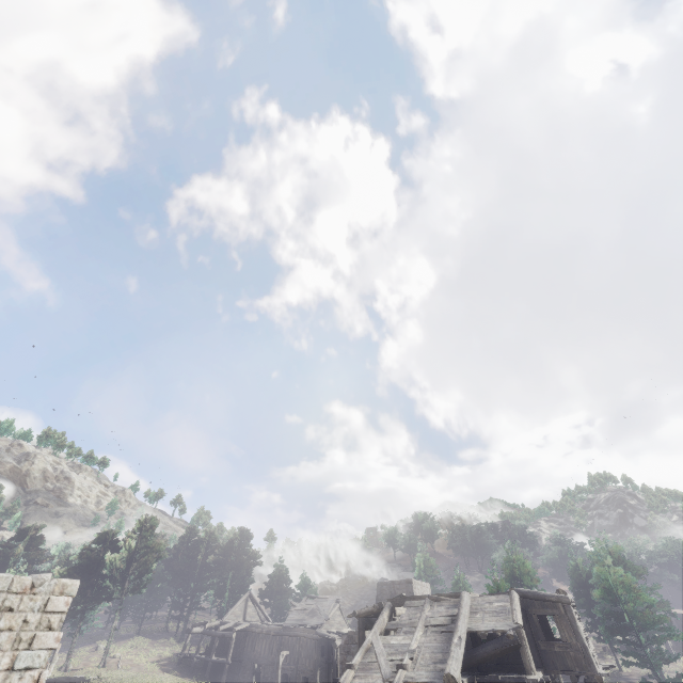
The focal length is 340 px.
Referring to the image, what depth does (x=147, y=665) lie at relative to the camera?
120 feet

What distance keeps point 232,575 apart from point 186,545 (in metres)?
14.7

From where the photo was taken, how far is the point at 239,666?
38.0 m

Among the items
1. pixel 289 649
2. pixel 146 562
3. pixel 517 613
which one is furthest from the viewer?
pixel 146 562

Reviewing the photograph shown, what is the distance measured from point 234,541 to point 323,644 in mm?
29519

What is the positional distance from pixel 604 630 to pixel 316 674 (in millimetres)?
26830

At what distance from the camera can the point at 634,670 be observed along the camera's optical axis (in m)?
36.1

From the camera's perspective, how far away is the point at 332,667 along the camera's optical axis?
37.3m

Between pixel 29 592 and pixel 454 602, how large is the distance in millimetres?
18477

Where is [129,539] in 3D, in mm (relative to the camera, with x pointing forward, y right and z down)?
(40250, -24968, 23332)

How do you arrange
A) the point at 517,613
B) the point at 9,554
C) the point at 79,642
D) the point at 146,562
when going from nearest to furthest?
the point at 517,613, the point at 146,562, the point at 9,554, the point at 79,642

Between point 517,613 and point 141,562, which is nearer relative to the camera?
point 517,613

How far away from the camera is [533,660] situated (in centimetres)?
1583

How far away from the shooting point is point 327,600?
41781mm

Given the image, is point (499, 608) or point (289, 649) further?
point (289, 649)

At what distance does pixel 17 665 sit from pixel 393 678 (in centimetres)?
1295

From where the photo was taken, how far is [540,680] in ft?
45.7

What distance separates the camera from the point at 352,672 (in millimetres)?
15086

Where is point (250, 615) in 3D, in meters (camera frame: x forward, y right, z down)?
(46.75, -12.49, 37.47)

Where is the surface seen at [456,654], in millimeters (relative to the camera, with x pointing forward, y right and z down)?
(14016, 4708, 12855)

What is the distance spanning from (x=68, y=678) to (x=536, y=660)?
34.0 metres

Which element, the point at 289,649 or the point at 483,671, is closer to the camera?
the point at 483,671

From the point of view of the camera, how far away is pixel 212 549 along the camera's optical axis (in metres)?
59.6
